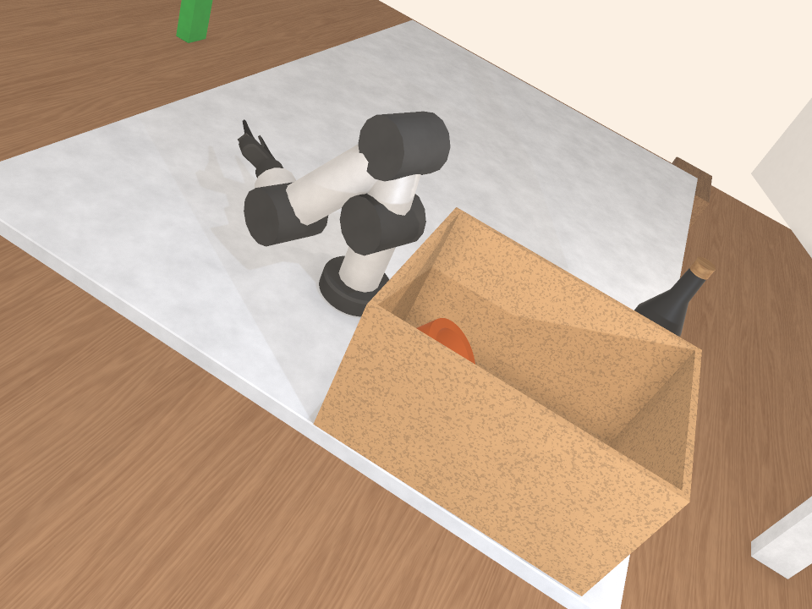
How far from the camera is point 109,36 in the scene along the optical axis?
3318mm

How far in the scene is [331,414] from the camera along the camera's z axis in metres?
0.85

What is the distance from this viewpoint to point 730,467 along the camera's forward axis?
8.558ft

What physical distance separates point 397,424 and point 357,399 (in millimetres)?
57

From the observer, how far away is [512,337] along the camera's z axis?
1.04 metres

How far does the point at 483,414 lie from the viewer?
752mm

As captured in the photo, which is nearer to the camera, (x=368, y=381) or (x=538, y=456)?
(x=538, y=456)

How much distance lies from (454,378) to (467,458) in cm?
11.5

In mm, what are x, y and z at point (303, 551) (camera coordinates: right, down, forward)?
(-264, 634, 1716)

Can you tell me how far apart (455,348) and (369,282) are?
178mm

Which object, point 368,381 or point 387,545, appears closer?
point 368,381

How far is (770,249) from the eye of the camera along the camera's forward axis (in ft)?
14.64

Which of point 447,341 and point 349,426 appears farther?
point 447,341

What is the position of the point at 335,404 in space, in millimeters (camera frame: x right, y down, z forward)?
(-89, 126, 841)

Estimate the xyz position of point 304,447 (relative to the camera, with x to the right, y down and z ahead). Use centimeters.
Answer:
(-29.7, 41.6, 195.3)

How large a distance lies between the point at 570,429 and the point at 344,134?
99.1cm

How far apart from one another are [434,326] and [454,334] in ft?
0.17

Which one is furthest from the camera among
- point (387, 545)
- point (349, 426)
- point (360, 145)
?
point (387, 545)

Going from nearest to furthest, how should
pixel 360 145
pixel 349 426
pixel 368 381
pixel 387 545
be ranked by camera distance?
1. pixel 368 381
2. pixel 349 426
3. pixel 360 145
4. pixel 387 545

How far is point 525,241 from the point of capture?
1442 millimetres

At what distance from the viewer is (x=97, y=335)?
1.98m

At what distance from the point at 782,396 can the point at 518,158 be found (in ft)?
7.17

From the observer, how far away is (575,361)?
101.4 cm
